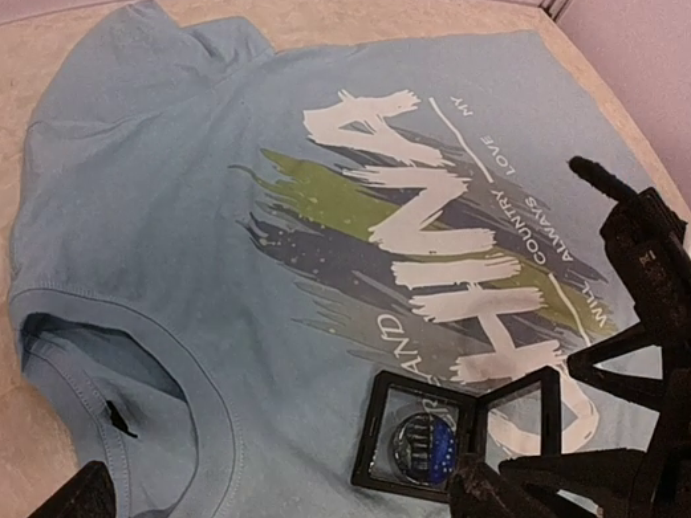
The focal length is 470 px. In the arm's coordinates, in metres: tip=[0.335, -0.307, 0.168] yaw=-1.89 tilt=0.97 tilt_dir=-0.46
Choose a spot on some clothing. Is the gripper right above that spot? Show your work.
Clothing: at (257, 227)
Going straight down, the gripper lands at: (224, 486)
Gap right in the image ~ 0.017 m
Gap up in the image ~ 0.161 m
Image right, in the arm's axes = (cos(yaw), sin(yaw)) = (cos(-1.89), sin(-1.89)) = (-0.314, -0.949)
Image up, in the arm's axes = (-sin(yaw), cos(yaw)) = (0.949, -0.314)
Move = gap right * image right + gap up * image up = 0.017 * (-0.314, -0.949) + 0.161 * (0.949, -0.314) = (0.147, -0.067) m
Goal = tip + move = (0.335, -0.307) + (0.147, -0.067) = (0.482, -0.374) m
Length of the move = sqrt(0.147**2 + (-0.067)**2) = 0.162 m
Lined up (within 0.02 m)? 0.162 >= 0.02, so no
